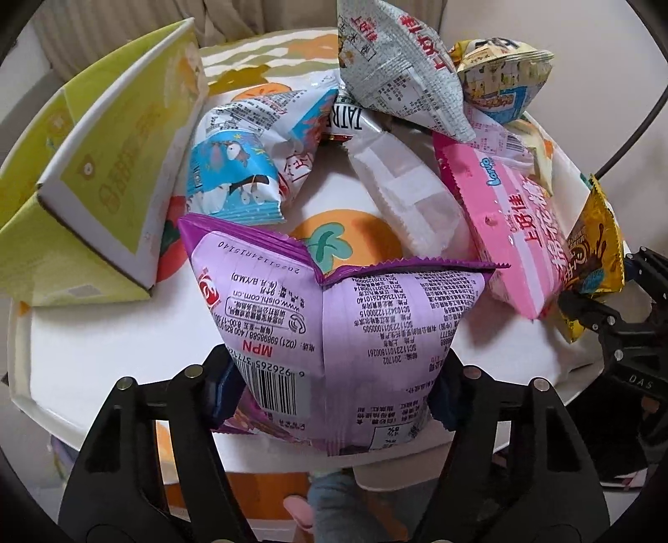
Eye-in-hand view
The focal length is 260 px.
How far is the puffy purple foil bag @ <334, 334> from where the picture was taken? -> 70 millimetres
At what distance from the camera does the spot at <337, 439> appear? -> 77 millimetres
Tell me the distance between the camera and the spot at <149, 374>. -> 117 millimetres
